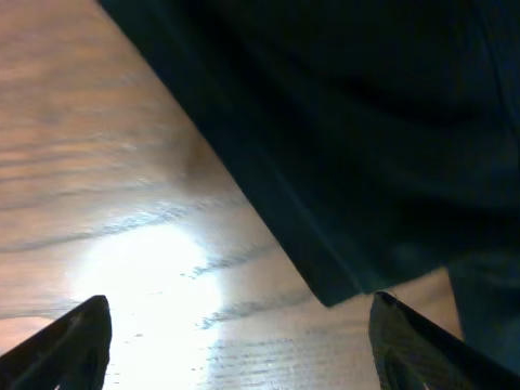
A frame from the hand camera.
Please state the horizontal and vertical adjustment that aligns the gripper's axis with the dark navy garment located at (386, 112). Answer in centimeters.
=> The gripper should go 5.4 cm right and 4.5 cm up.
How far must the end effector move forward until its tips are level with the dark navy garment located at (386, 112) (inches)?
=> Around 2.2 in forward.
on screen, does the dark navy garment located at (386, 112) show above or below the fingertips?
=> The dark navy garment located at (386, 112) appears above the fingertips in the shot.
